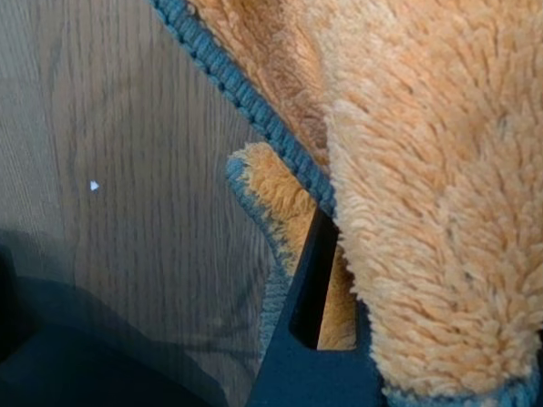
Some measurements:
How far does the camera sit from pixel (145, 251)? Close to 20.3 in.
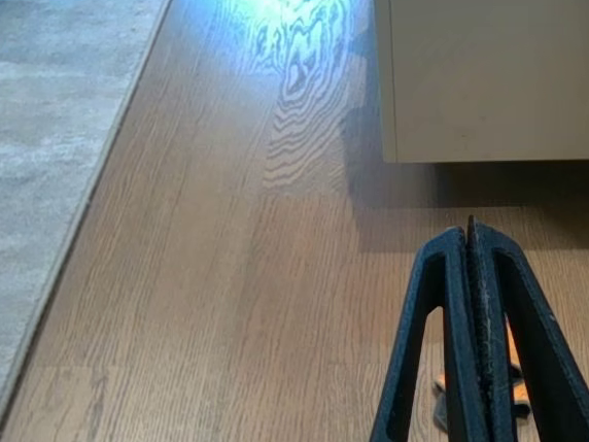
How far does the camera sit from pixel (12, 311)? Close to 38.7 in.
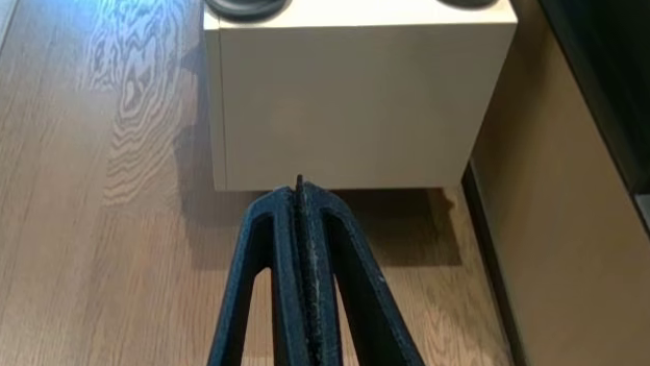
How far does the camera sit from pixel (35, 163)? Close to 46.4 in.
